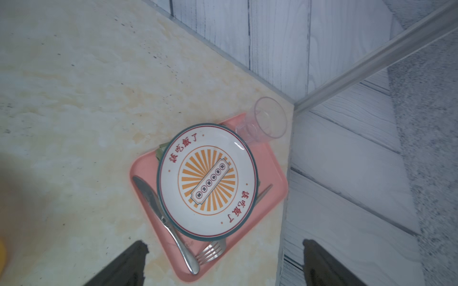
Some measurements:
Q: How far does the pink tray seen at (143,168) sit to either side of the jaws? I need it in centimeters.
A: 14.4 to the left
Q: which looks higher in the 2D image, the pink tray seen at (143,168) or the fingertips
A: the pink tray seen at (143,168)
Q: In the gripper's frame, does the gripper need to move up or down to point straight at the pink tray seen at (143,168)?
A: down
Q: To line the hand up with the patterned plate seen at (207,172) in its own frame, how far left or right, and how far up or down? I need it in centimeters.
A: 3.7 to the left and 8.7 down
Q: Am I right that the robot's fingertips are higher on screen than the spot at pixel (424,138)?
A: no
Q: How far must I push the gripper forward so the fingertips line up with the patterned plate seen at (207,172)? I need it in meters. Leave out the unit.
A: 0.201
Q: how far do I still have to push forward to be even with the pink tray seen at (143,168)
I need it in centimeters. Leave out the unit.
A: 17.3
